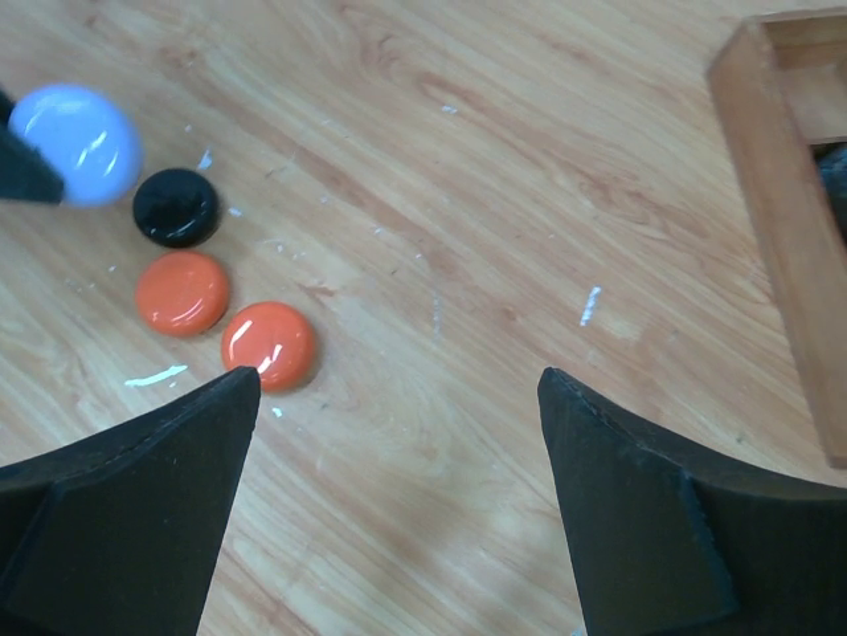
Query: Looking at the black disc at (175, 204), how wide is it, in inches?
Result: The black disc at (175, 204): about 2 in.
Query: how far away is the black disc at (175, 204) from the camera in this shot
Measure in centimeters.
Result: Roughly 29 cm from the viewpoint.
